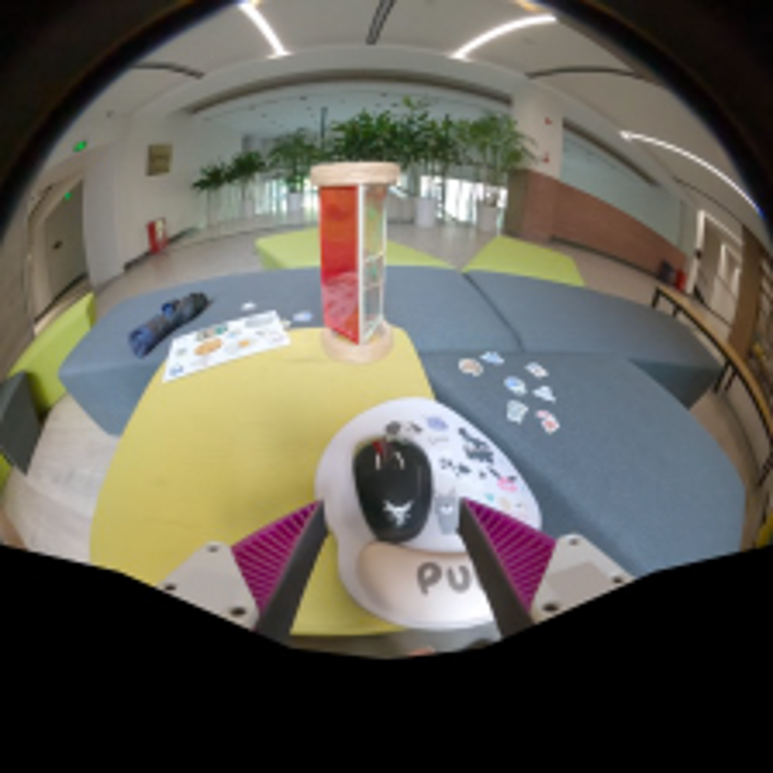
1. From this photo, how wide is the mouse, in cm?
About 5.6 centimetres, judging by the image.
